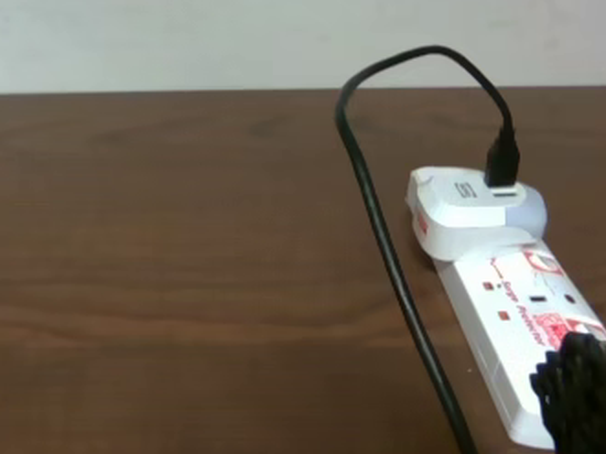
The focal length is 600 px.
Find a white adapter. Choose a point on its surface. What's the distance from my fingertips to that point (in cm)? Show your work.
Where the fingertips would meet: pixel (236, 400), depth ≈ 9.5 cm
White adapter: pixel (519, 302), depth ≈ 30.5 cm
Forward = object depth - fingertip depth = 30.5 - 9.5 = 21.0 cm
Right of the fingertips ≈ 14.5 cm
Down from the fingertips ≈ 2.8 cm
Distance = sqrt(forward^2 + right^2 + down^2) = sqrt(21.0^2 + 14.5^2 + 2.8^2) = 25.7 cm
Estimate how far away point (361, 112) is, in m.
0.551
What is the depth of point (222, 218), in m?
0.420
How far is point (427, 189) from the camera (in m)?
0.347
